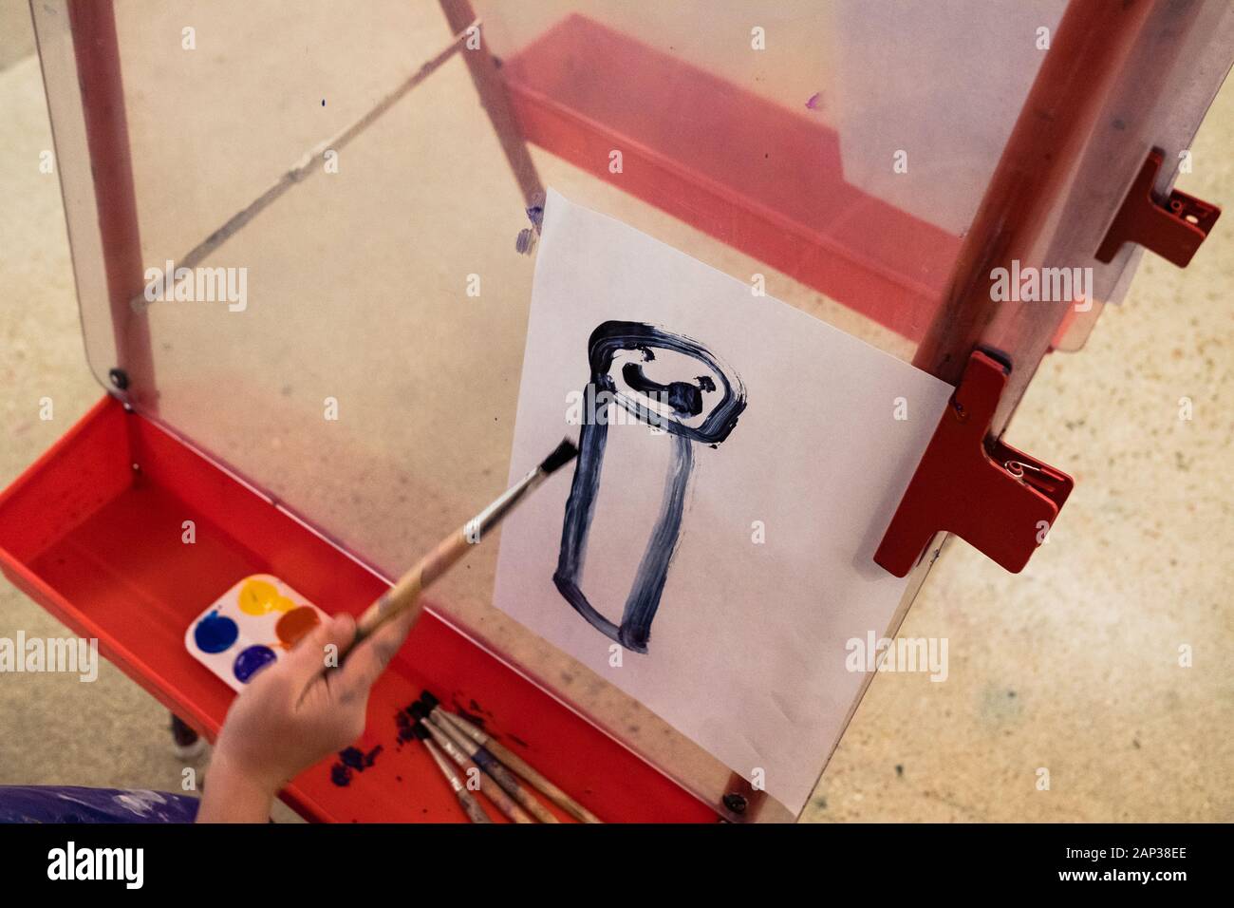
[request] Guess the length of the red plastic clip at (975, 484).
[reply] 10.1 centimeters.
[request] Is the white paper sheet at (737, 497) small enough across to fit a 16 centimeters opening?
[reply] No
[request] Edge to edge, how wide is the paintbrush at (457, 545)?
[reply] 1.2 centimeters, roughly.
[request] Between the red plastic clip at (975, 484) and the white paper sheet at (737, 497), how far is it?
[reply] Around 13.9 centimeters, point to point.
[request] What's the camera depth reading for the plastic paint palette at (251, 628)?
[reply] Approximately 105.3 centimeters.
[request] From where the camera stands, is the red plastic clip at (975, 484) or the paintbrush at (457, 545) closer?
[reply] That's the red plastic clip.
